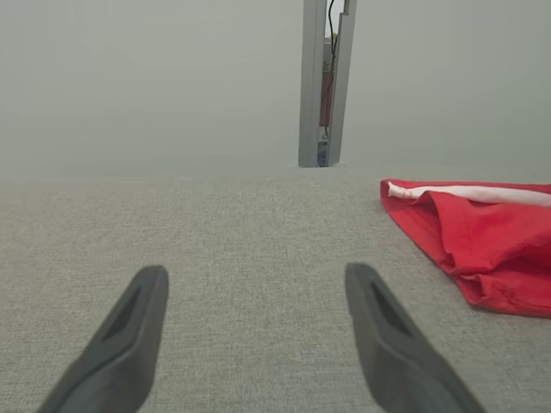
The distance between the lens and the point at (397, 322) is 3.3 in.
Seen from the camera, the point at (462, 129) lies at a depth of 28.8 in.
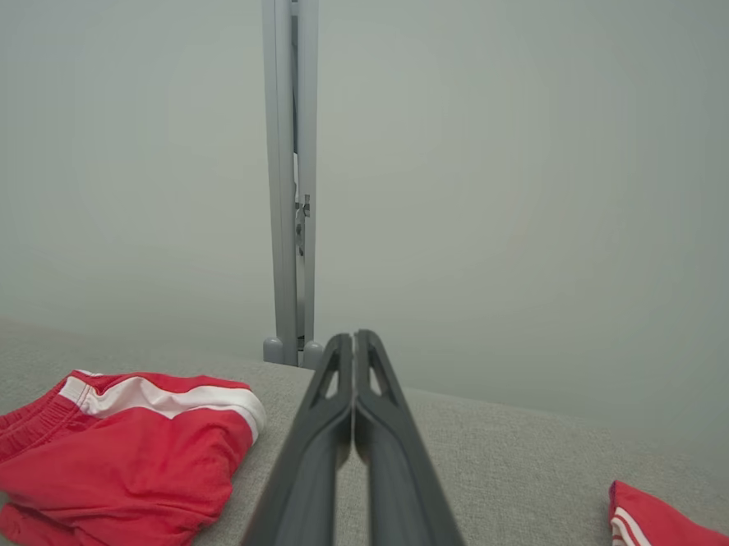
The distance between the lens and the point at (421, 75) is 21.8 in.
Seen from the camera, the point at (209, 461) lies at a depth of 9.3 in.
